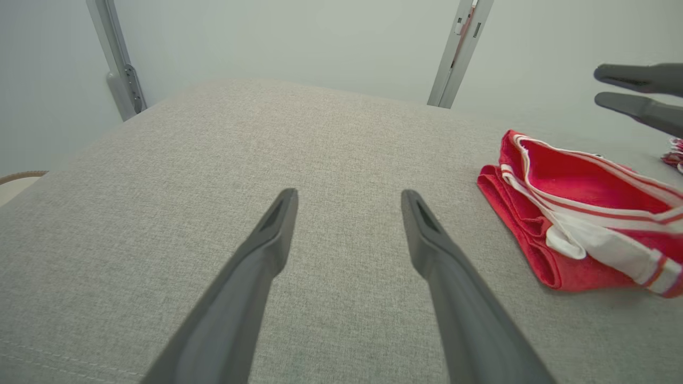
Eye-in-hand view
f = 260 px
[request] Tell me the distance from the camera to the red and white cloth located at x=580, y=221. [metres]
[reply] 0.206
